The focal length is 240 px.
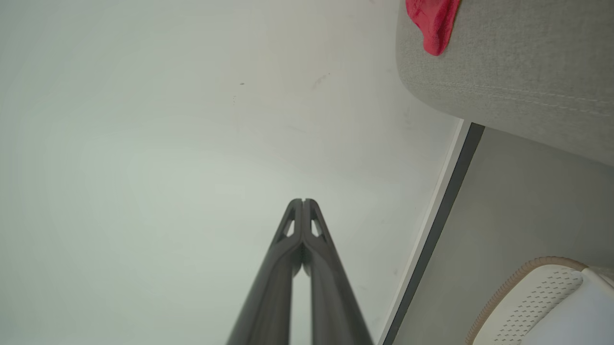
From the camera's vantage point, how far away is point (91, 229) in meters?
0.634

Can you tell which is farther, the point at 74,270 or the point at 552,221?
the point at 74,270

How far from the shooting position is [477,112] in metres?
0.247

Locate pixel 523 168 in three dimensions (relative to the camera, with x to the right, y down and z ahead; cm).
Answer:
(46.5, -4.9, 47.9)

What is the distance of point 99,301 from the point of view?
2.455 ft

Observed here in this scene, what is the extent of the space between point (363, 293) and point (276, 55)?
2.468 feet

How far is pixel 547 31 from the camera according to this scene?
0.454ft

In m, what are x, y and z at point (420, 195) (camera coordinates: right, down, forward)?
(0.319, 0.009, 0.644)

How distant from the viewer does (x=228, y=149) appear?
0.562m

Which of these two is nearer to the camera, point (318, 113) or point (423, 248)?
point (318, 113)

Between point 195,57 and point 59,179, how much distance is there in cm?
47.4

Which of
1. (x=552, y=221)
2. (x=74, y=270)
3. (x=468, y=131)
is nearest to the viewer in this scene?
(x=552, y=221)

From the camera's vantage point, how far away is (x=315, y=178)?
0.605 m

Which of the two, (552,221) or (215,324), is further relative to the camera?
(215,324)

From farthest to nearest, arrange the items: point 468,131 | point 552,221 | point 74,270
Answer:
point 74,270 > point 468,131 > point 552,221

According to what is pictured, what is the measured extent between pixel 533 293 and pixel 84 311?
1.208 meters

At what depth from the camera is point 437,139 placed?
57.8 cm

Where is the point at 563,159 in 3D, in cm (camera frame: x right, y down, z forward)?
(47.4, -5.9, 40.1)

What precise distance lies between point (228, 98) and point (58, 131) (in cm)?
40.8

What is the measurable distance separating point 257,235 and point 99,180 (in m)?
0.422

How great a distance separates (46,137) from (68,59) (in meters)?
0.198

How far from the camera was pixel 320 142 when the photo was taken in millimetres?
566

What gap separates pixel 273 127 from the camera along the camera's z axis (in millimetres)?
546
